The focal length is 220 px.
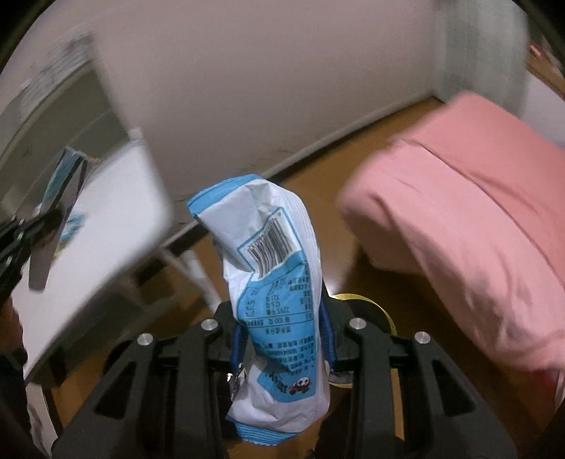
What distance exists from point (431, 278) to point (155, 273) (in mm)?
1136

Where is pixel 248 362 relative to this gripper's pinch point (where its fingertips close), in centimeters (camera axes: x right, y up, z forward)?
(-1.8, -2.6, -4.0)

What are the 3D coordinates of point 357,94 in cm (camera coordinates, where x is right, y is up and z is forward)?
(46.4, 86.7, 111.8)

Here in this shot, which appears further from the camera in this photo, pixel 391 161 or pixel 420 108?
pixel 420 108

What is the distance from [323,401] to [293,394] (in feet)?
0.097

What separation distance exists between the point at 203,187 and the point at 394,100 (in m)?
1.632

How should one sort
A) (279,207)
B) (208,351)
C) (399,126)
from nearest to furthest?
1. (208,351)
2. (279,207)
3. (399,126)

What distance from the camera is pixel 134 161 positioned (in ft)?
1.112

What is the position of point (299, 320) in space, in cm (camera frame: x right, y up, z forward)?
(0.6, -3.4, 7.8)

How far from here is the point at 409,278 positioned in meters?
0.601

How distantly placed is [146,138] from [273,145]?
1.959 ft

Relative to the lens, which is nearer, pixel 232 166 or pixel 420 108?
pixel 232 166

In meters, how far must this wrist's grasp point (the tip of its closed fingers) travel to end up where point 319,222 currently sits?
0.881

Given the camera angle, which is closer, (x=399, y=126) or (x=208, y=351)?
(x=208, y=351)

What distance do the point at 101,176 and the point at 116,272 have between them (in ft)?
1.093

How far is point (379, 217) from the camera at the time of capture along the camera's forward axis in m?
0.448

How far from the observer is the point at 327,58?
0.824 m

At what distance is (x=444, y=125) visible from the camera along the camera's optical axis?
659 millimetres

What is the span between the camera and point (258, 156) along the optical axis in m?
0.987

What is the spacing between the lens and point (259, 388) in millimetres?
84

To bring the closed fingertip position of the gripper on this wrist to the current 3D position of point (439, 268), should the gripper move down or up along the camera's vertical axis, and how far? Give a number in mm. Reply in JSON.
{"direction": "down", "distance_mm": 42}

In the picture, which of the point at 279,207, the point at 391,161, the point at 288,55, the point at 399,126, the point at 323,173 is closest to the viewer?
the point at 279,207

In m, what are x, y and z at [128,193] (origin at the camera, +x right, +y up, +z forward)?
(-0.247, 0.060, 0.275)

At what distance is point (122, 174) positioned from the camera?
1.053ft

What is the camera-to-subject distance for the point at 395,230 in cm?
42.3

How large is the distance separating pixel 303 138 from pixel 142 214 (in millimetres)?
1024

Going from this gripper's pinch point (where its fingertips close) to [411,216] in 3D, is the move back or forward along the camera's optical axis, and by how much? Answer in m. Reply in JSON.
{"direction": "forward", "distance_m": 0.275}
